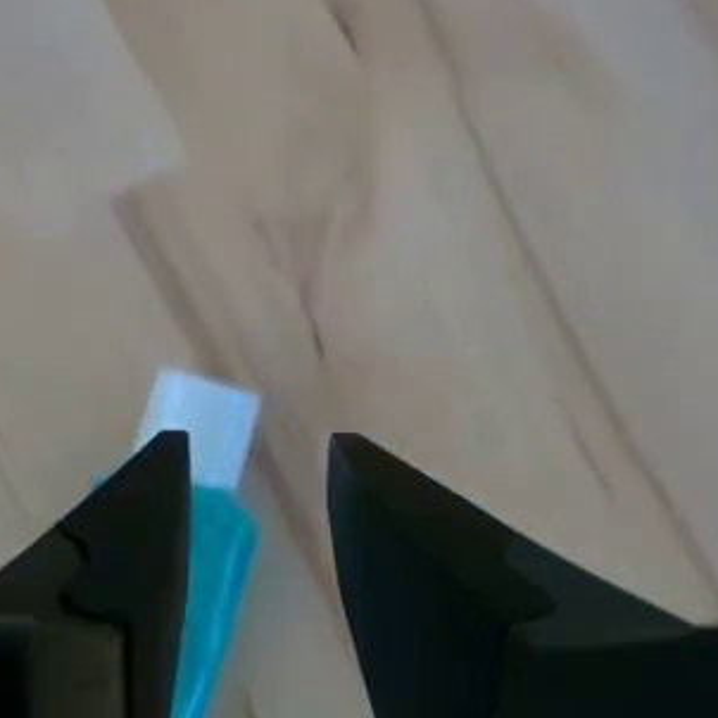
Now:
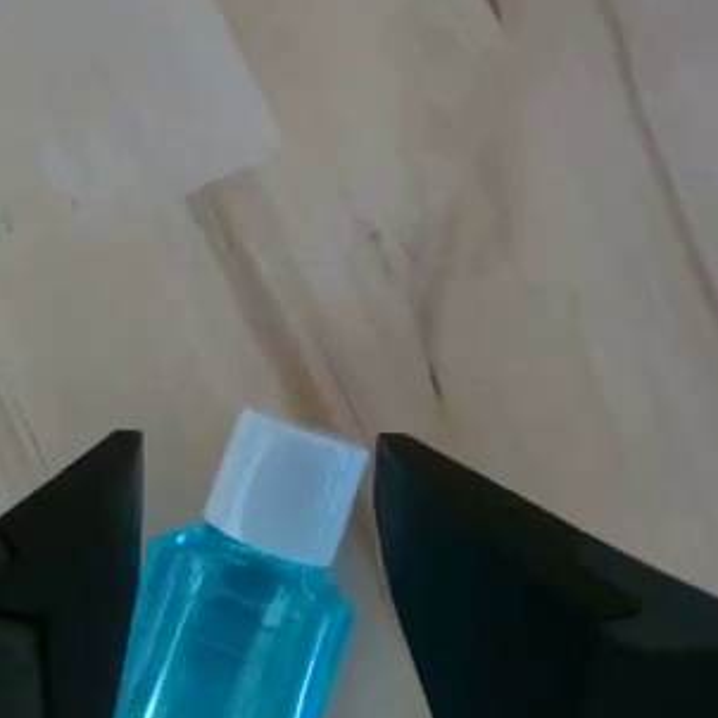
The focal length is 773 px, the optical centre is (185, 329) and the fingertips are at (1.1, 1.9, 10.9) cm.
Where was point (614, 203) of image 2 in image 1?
[454, 195]
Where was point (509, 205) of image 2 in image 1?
[369, 198]
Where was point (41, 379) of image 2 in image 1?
out of view
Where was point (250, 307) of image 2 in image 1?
[166, 291]
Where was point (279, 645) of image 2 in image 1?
[201, 567]
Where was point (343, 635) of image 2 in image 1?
[248, 557]
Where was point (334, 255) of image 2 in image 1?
[229, 244]
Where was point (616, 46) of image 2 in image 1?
[449, 68]
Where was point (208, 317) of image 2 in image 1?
[131, 300]
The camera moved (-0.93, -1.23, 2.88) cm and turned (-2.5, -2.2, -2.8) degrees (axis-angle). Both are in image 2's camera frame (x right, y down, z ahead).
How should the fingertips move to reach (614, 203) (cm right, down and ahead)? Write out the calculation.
In image 1: (454, 195)
Lens distortion: small
Corrected for the turn = (454, 195) rotated by (2.5, 2.2, 2.8) degrees = (497, 172)
Disparity in x = 497 − 614 = -117 px
Pixels from centre = 497 − 185 = 312 px
Depth = (focal length × move right − pixels from centre × move ahead) / disparity = (773 × (-0.93) − 312 × 2.88) / (-117) = (-718.89 − 898.56) / (-117) = -1617.45 / (-117) = 13.8 cm
Right of the camera = (x − centre x) × depth / focal length = (614 − 185) × 13.8 / 773 = 7.7 cm
Down from the camera = (y − centre y) × depth / focal length = (203 − 329) × 13.8 / 773 = -2.2 cm
From the fingertips = (right, down, depth) − fingertips = (7.7, -2.2, 13.8) − (1.1, 1.9, 10.9) = (6.6, -4.1, 2.9) cm
If I closed now, would that point be between the fingertips? no
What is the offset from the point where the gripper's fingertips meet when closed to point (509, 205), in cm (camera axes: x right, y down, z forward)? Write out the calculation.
In image 1: (369, 198)
Lens distortion: small
Corrected for the turn = (369, 198) rotated by (2.5, 2.2, 2.8) degrees = (409, 172)
Disparity in x = 409 − 509 = -100 px
Pixels from centre = 409 − 185 = 224 px
Depth = (focal length × move right − pixels from centre × move ahead) / disparity = (773 × (-0.93) − 224 × 2.88) / (-100) = (-718.89 − 645.12) / (-100) = -1364.01 / (-100) = 13.6 cm
Right of the camera = (x − centre x) × depth / focal length = (509 − 185) × 13.6 / 773 = 5.7 cm
Down from the camera = (y − centre y) × depth / focal length = (205 − 329) × 13.6 / 773 = -2.2 cm
From the fingertips = (right, down, depth) − fingertips = (5.7, -2.2, 13.6) − (1.1, 1.9, 10.9) = (4.6, -4.1, 2.7) cm
If I closed now, would that point be between the fingertips? no
